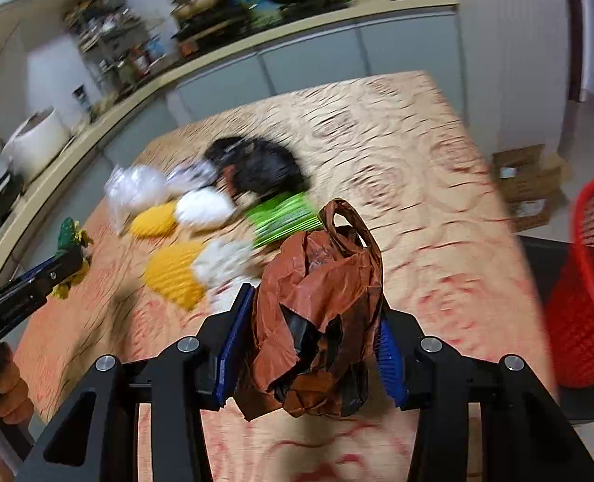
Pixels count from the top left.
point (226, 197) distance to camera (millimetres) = 289
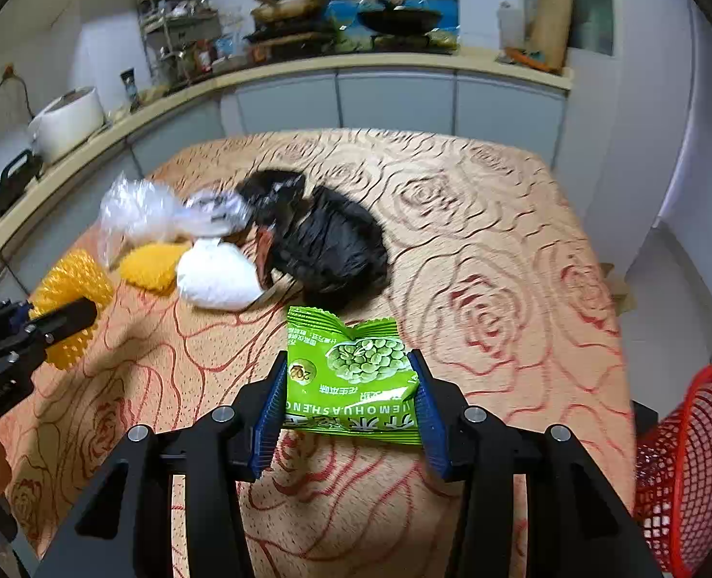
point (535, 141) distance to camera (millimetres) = 758
